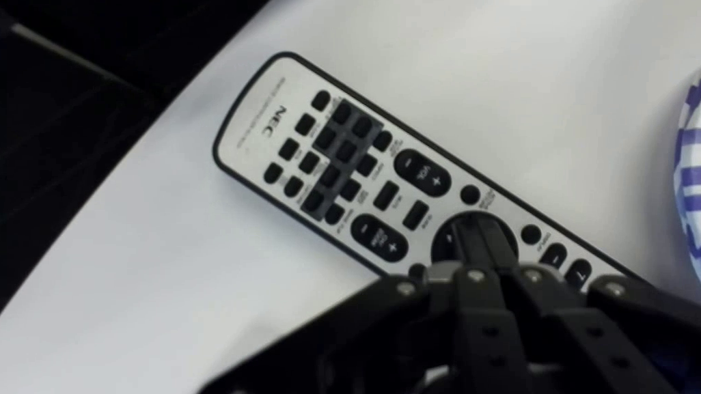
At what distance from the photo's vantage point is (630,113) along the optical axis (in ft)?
0.62

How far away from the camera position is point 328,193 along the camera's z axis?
7.48 inches

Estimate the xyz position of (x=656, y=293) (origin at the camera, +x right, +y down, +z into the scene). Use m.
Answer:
(0.072, 0.023, 0.114)

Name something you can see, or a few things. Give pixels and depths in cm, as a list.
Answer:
- remote (371, 187): 18.8 cm

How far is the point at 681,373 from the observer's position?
103 mm

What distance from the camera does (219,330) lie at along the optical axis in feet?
0.66

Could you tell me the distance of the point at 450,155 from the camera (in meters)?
0.19

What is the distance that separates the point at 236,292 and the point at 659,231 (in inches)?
6.53

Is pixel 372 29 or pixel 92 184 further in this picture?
pixel 92 184

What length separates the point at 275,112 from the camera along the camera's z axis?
195 mm

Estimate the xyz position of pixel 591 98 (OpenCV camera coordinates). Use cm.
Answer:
(9.4, -3.8, 19.0)

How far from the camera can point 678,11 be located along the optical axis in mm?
188

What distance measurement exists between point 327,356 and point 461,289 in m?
0.04

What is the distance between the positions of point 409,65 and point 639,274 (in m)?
0.12

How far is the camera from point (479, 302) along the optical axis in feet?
0.37

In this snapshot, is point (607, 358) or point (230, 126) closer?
point (607, 358)

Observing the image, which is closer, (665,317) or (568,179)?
(665,317)

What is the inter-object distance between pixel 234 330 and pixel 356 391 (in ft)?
0.35
